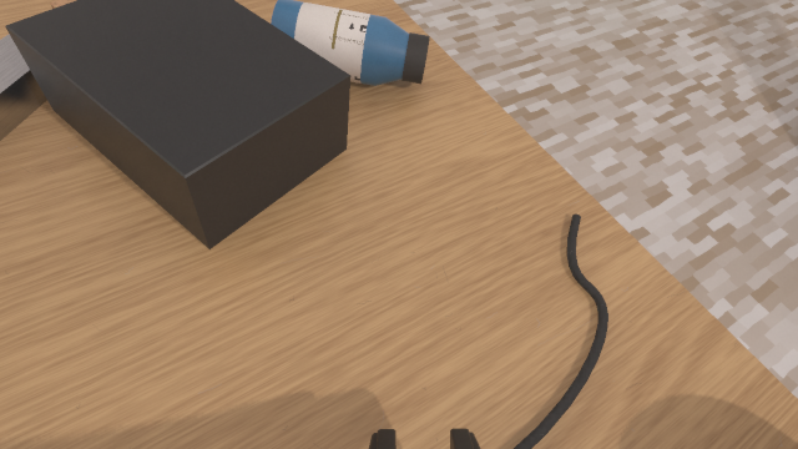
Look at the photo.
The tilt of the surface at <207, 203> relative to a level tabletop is 90°.
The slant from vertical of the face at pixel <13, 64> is 90°.
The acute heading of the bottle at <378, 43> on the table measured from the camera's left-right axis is 7°.
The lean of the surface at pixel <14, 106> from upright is 0°.
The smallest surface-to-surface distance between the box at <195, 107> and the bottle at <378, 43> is 11 millimetres.
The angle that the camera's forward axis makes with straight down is 37°.
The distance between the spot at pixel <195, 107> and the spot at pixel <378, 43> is 123 millimetres.
